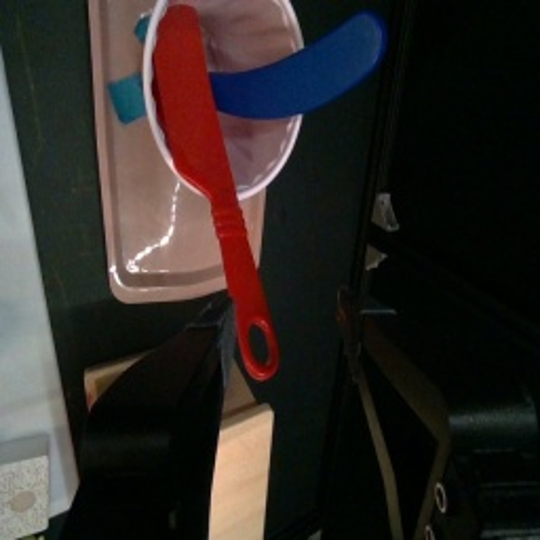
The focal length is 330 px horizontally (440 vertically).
Question: Distance to the reddish-pink cup at (252, 155) exceeds distance to the red knife at (214, 180) by how much in cm? Use a full sentence.
Answer: The depth offset of the reddish-pink cup at (252, 155) relative to the red knife at (214, 180) is 3.4 cm.

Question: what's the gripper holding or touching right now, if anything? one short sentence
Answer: It isn't clearly gripping anything; the jaws are open, with the end of a red handle right by the left finger.

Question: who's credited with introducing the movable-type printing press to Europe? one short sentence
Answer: Johannes Gutenberg is credited with it, in the 15th century.

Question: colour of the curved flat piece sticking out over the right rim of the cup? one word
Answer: Blue

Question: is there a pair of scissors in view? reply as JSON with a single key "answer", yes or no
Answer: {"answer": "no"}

Question: What is the direct line distance between point (178, 117) and the red knife at (214, 180) in cm? Use a full sentence.
Answer: The segment joining point (178, 117) and the red knife at (214, 180) has a length of 4.0 cm.

